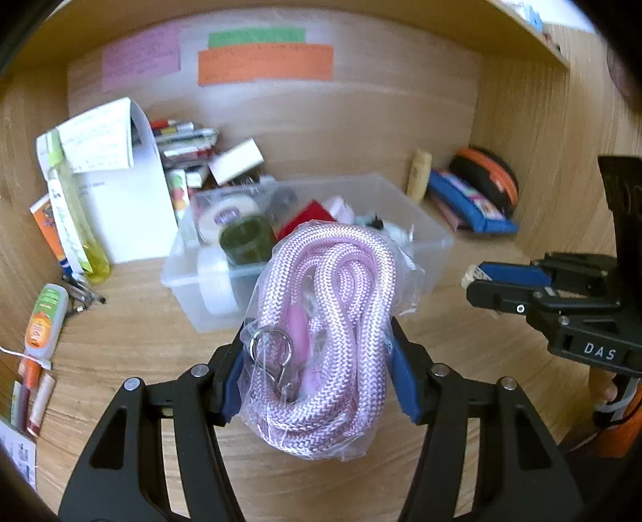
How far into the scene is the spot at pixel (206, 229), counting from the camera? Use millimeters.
231 mm
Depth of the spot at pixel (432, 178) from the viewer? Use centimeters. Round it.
41 cm
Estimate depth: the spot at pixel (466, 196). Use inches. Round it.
14 in
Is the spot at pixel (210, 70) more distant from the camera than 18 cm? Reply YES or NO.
YES
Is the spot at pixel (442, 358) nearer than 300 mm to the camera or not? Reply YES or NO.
YES
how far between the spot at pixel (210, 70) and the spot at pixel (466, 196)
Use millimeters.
447 mm
